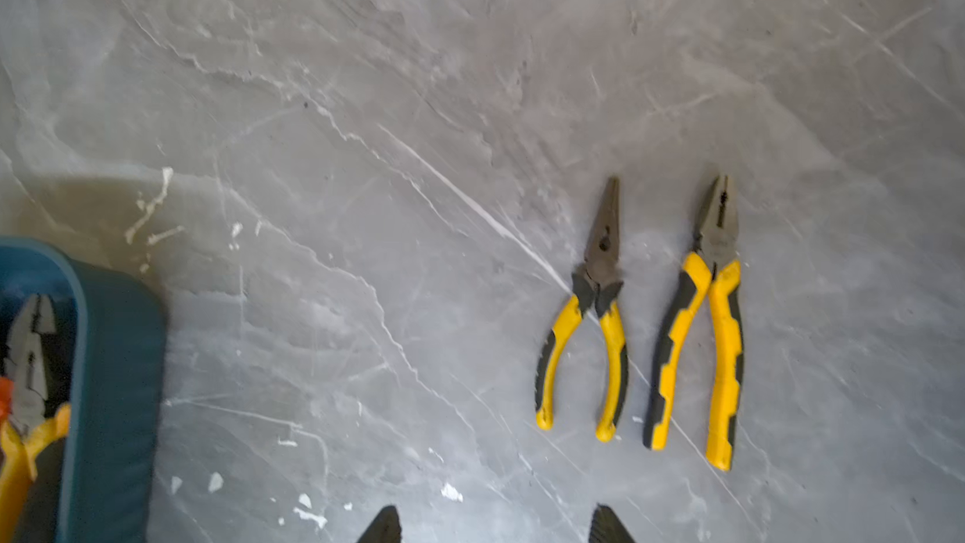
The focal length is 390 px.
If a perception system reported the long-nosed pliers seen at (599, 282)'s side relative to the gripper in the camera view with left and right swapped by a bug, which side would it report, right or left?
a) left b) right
a)

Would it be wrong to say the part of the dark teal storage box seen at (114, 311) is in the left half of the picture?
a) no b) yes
a)

